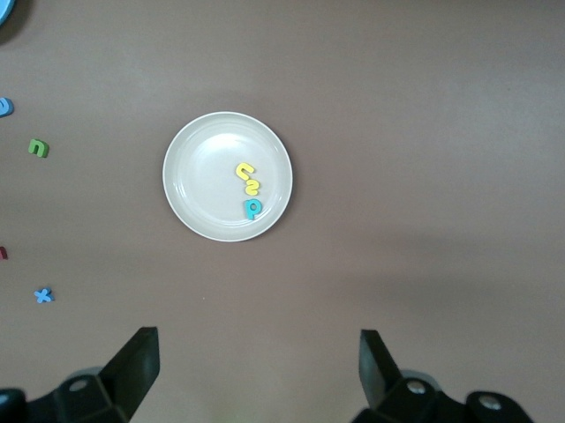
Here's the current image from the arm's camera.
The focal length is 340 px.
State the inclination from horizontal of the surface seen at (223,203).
0 degrees
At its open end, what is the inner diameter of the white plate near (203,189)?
18.8cm
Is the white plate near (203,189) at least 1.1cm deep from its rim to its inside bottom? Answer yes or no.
yes
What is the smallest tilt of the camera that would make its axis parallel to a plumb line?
11 degrees
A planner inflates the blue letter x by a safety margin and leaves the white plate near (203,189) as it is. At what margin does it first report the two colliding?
27.3cm
